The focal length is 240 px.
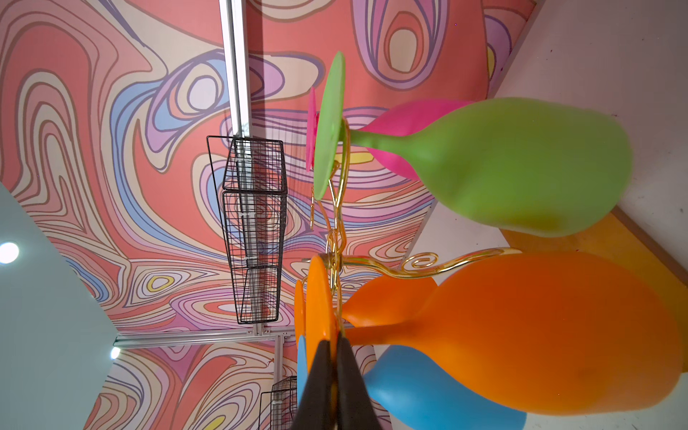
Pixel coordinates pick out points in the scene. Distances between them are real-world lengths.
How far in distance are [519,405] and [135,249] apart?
2.681 ft

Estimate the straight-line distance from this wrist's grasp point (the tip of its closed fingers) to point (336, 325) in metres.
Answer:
0.01

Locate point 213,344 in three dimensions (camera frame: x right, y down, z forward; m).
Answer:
(-0.449, 0.469, 0.928)

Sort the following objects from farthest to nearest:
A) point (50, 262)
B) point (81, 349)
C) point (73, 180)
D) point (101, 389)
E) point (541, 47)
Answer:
point (101, 389) → point (81, 349) → point (50, 262) → point (73, 180) → point (541, 47)

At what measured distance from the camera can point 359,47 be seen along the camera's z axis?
0.40 meters

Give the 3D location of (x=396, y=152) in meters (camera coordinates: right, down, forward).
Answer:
(0.042, -0.037, 0.153)

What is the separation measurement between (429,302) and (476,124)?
103 mm

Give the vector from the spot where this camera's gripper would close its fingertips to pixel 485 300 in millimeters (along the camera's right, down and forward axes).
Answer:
(80, -10, 28)

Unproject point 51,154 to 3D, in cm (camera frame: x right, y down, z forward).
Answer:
(-54.7, -11.1, 47.2)

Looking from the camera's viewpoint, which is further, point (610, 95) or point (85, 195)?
point (85, 195)

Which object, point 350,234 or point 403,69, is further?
point 350,234

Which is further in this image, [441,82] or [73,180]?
[73,180]

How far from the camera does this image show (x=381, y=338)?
124mm

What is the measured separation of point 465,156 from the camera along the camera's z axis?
143 millimetres

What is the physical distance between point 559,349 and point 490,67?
488mm

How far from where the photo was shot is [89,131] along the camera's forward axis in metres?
0.45

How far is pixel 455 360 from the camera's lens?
4.73 inches

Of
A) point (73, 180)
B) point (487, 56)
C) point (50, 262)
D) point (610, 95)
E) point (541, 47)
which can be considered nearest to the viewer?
point (610, 95)

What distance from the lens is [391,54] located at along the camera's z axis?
413mm

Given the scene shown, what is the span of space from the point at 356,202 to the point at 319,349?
548 mm

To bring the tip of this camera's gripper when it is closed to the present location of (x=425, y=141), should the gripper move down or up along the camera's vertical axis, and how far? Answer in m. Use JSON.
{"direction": "up", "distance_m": 0.093}

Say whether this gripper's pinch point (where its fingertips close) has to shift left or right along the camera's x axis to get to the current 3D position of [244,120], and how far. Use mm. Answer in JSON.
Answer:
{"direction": "left", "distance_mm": 145}

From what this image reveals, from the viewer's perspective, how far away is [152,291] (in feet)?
2.51

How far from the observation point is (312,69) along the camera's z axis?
0.42 metres

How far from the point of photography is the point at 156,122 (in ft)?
1.48

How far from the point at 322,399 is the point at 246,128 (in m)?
0.43

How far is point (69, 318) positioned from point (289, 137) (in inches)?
31.59
